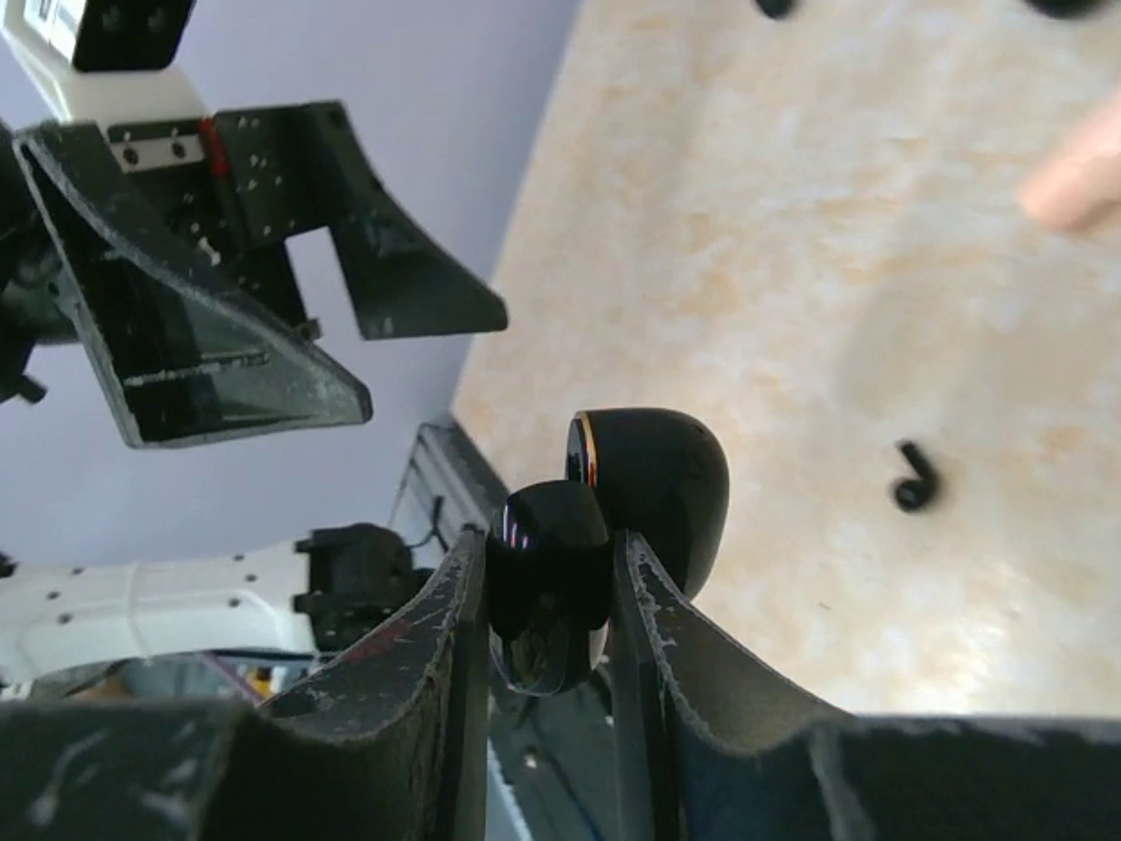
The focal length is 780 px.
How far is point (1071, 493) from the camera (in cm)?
26.2
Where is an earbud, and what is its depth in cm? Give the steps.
Location: (645, 452)
Endpoints: (584, 412), (721, 533)
Size in pixels = √((721 − 584)² + (533 − 412)²) = 183 px
Physical size ≈ 3.7 cm
Depth = focal length × physical size ÷ size in pixels = 780 × 3.7 ÷ 183 = 15.8 cm
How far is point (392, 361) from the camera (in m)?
0.835
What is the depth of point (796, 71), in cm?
42.8
